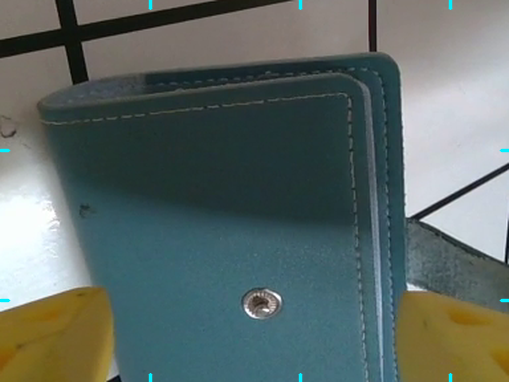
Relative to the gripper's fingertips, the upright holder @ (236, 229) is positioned 0.4 centimeters left, 0.3 centimeters up and 2.0 centimeters forward.
